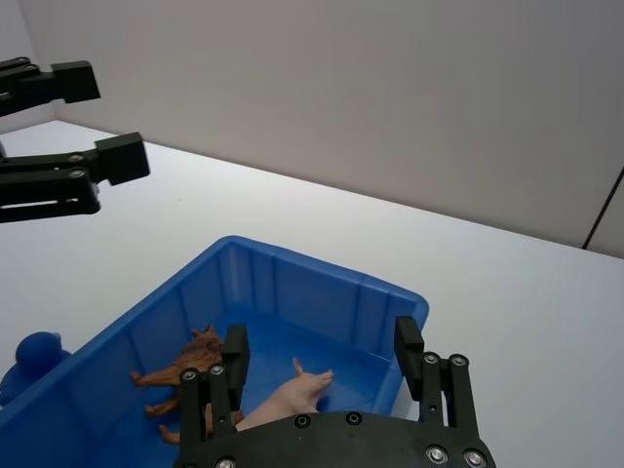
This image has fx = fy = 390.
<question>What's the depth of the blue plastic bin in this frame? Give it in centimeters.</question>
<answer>24 centimetres</answer>
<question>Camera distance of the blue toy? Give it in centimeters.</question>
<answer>27 centimetres</answer>
